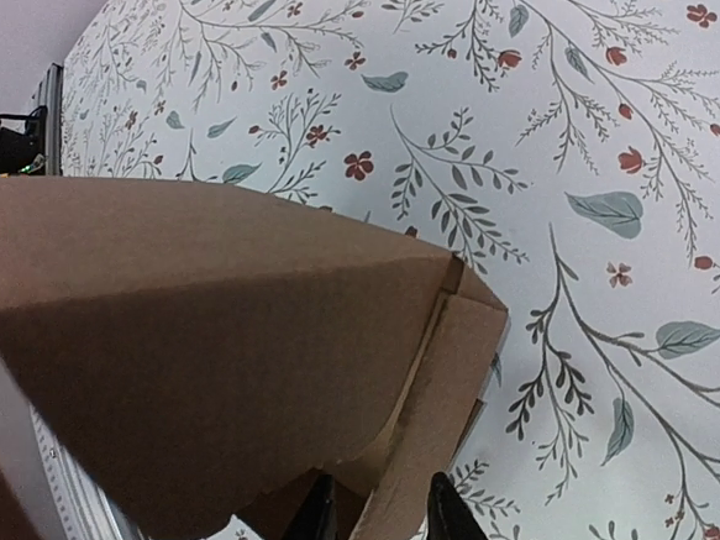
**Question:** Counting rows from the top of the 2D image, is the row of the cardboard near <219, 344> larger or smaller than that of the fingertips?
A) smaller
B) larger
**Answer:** A) smaller

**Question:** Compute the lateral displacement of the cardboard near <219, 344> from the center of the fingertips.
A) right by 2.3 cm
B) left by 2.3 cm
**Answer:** B) left by 2.3 cm

